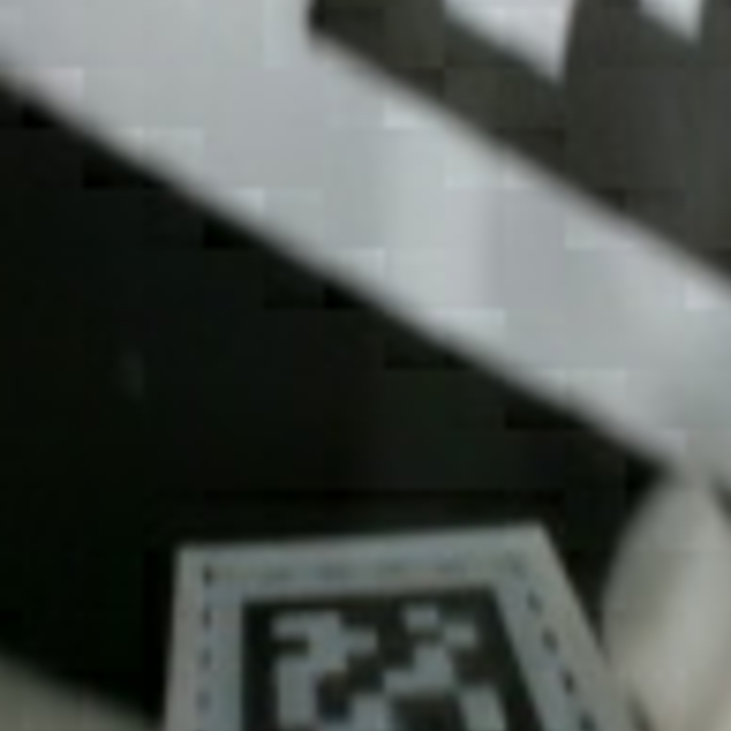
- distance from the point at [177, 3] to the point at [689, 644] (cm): 5.8
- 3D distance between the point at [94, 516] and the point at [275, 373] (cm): 2.0
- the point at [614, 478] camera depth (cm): 12.3
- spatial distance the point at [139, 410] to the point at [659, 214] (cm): 5.3
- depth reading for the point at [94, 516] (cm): 11.7
